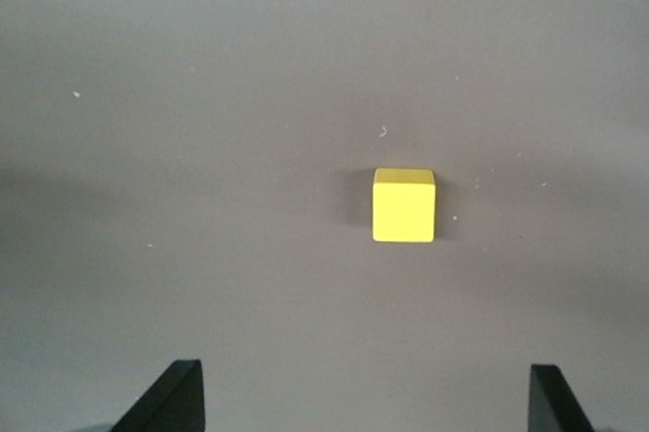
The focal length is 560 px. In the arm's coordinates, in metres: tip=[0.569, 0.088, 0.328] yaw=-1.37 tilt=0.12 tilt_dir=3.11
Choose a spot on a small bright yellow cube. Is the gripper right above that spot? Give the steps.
Small bright yellow cube: pixel (402, 191)
Spot straight below the gripper: (402, 155)
Offset right in the picture ≈ 0.001 m
Offset up in the picture ≈ -0.020 m
Picture right, in the arm's axes = (cos(yaw), sin(yaw)) = (cos(-1.37), sin(-1.37)) = (0.199, -0.980)
Picture up, in the arm's axes = (-sin(yaw), cos(yaw)) = (0.980, 0.199)
Move = offset right × picture right + offset up × picture up = 0.001 × (0.199, -0.980) + (-0.020) × (0.980, 0.199) = (-0.019, -0.005) m
Target = tip + move = (0.569, 0.088) + (-0.019, -0.005) = (0.550, 0.083) m
Distance to move = √((-0.019)² + (-0.005)²) = 0.01965 m
Lined up (within 0.02 m)? 0.01965 < 0.02, so yes
